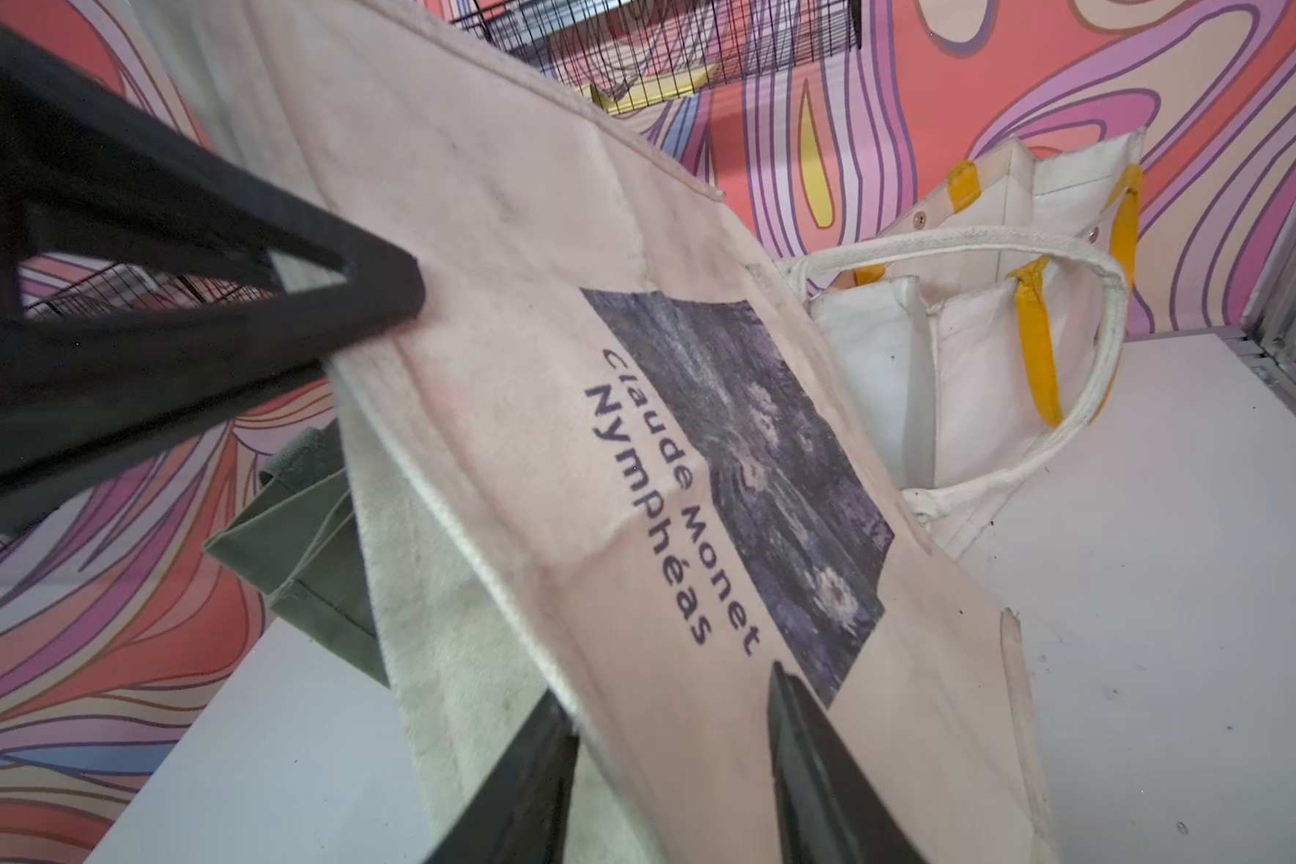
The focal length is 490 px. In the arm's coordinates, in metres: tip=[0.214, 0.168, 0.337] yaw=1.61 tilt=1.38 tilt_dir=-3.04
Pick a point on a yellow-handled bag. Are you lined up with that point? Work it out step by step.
Yellow-handled bag: pixel (989, 351)
Where the gripper would land, going straight down: below the picture
Gap right in the picture ≈ 0.192 m
Gap up in the picture ≈ 0.275 m
Picture right, in the arm's axes = (cos(yaw), sin(yaw)) = (cos(1.61), sin(1.61)) = (-0.039, 0.999)
Picture up, in the arm's axes = (-sin(yaw), cos(yaw)) = (-0.999, -0.039)
Move = gap right × picture right + gap up × picture up = 0.192 × (-0.039, 0.999) + 0.275 × (-0.999, -0.039) = (-0.282, 0.181) m
Target = tip + move = (0.214, 0.168) + (-0.282, 0.181) = (-0.068, 0.349) m
Distance to move = √((-0.282)² + 0.181²) = 0.335 m
Lined up (within 0.02 m)? 0.335 ≥ 0.02, so no
